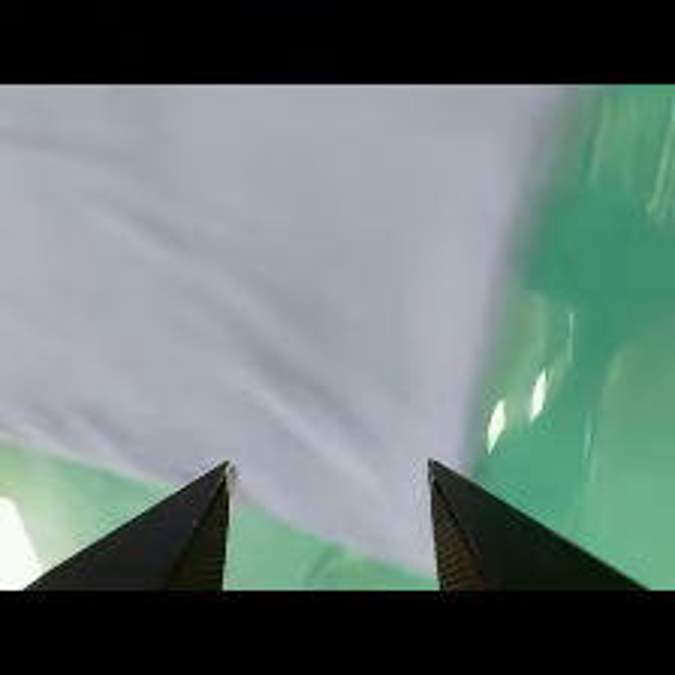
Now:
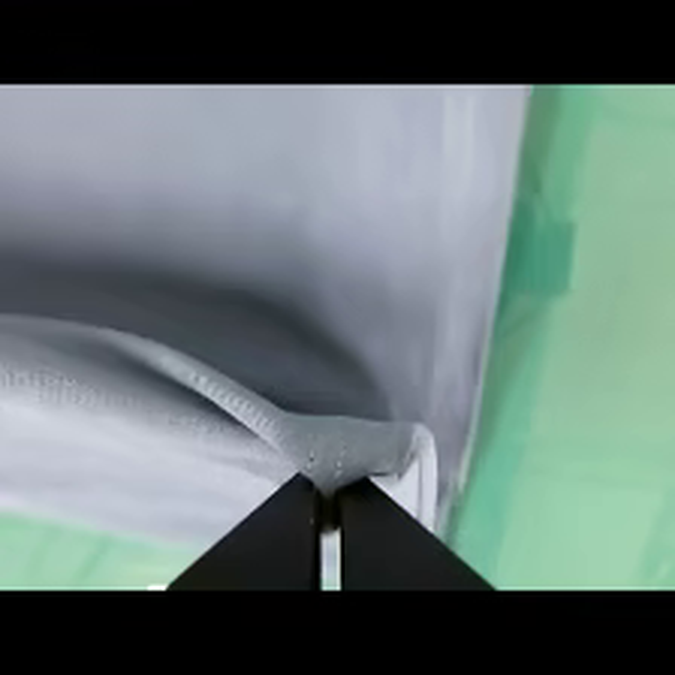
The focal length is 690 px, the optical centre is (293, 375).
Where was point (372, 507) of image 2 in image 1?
on the gripper
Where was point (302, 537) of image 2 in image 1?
on the gripper
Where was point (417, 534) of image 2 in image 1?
on the gripper
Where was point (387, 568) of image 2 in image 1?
on the gripper
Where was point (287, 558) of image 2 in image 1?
on the gripper
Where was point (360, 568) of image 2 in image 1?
on the gripper
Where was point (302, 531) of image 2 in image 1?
on the gripper
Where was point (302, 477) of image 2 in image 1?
on the gripper
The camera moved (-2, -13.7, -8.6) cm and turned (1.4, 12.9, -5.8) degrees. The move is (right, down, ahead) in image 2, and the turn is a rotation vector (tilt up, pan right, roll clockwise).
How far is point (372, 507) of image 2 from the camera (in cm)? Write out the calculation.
Same point in image 1: it moves with the camera, so can't triangulate
Depth by eye ≈ 13.6 cm
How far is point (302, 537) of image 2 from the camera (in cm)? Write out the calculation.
Same point in image 1: it moves with the camera, so can't triangulate
Depth by eye ≈ 12.5 cm
